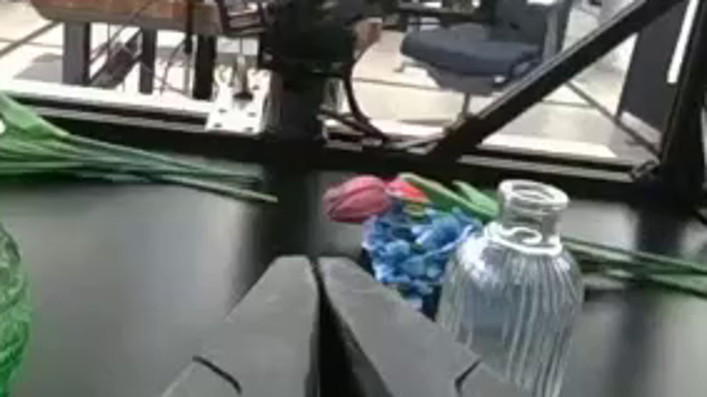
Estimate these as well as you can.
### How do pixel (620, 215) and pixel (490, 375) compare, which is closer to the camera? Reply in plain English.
Pixel (490, 375) is in front.

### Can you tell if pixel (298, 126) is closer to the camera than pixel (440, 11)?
No

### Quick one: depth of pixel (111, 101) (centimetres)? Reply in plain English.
It's 82.0 centimeters away.

